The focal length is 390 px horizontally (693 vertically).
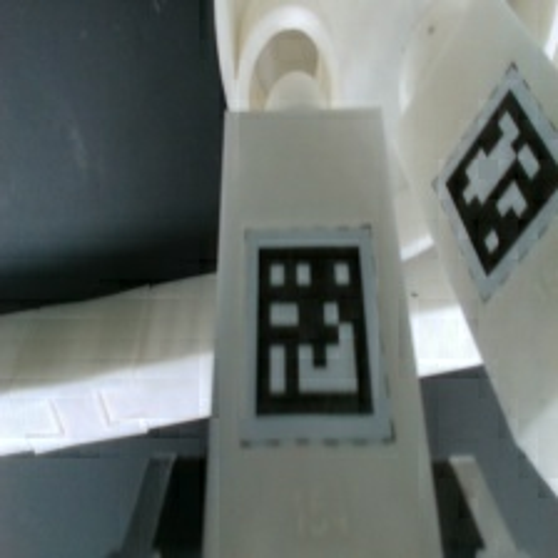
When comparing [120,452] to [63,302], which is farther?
[120,452]

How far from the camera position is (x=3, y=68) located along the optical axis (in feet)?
0.471

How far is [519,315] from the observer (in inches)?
3.45

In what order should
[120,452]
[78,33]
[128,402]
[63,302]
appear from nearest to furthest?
[78,33] < [128,402] < [63,302] < [120,452]

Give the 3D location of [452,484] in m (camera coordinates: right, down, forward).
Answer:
(0.034, 0.024, 0.079)

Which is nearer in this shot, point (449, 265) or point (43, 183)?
point (449, 265)

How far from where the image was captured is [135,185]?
0.162m

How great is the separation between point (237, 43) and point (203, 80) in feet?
0.115

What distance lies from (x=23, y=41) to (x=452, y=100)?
14.5 cm

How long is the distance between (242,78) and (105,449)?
156mm

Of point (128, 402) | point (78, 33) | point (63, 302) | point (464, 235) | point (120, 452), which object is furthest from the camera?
point (120, 452)

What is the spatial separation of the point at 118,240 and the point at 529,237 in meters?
0.151

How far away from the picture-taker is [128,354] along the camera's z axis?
0.160m

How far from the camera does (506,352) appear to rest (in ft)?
0.290

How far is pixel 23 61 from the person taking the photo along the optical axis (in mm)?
143

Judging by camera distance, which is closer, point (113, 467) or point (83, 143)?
point (83, 143)

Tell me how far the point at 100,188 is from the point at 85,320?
35 mm

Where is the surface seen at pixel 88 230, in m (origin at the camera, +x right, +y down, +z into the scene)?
(-0.083, -0.011, 0.169)

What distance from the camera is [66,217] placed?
16.6 centimetres

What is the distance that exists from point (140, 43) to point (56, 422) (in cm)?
9.4

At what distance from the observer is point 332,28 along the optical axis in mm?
133

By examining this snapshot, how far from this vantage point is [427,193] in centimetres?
11.2

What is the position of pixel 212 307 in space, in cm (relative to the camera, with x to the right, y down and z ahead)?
(-3.0, 0.8, 16.7)
